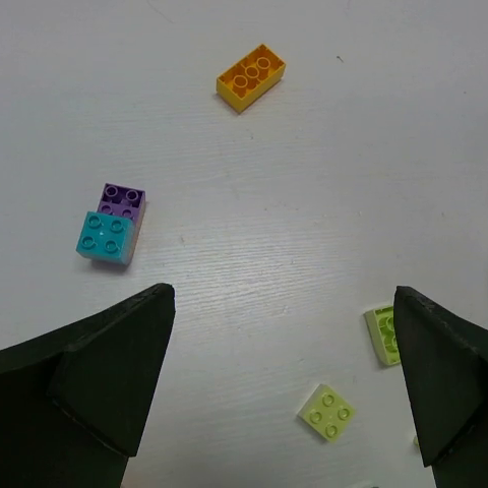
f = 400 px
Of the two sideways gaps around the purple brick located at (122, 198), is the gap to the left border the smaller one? yes
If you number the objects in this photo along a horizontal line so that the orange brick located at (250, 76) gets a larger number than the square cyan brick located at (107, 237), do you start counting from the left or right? left
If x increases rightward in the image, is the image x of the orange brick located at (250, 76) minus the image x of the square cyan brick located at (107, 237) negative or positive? positive
